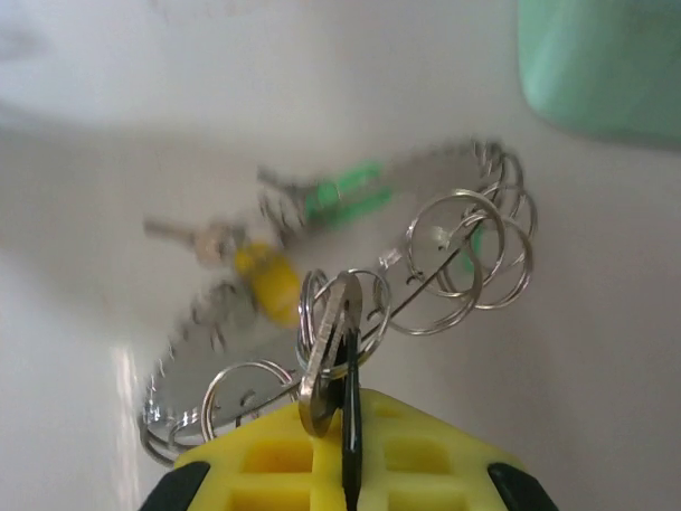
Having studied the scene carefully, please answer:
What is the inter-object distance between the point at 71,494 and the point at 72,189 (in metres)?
0.15

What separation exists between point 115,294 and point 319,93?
0.523 feet

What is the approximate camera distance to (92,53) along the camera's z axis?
0.28m

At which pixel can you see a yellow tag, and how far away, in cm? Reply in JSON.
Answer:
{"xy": [268, 282], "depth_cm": 21.2}

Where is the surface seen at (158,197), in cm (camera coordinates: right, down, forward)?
(-9.7, -3.1, 23.4)

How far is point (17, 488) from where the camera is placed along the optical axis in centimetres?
17.8

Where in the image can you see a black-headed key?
(349,363)

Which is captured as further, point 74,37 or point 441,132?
point 74,37

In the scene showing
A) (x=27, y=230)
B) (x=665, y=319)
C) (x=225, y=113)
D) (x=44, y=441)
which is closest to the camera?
(x=44, y=441)

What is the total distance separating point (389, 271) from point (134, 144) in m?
0.16

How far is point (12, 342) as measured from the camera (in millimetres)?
202

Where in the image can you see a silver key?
(324, 363)

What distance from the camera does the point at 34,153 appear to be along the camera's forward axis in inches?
9.69

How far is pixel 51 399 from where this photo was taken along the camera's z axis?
19.2 cm

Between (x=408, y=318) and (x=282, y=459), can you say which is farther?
(x=408, y=318)

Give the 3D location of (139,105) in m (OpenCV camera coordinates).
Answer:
(-0.120, -0.089, 0.260)

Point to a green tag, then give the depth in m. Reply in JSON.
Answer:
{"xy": [344, 192], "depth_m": 0.235}

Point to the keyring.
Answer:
[432, 280]

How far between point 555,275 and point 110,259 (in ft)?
0.72

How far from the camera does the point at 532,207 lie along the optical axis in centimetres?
22.9

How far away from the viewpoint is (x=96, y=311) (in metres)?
0.21

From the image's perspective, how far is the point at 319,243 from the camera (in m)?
0.22
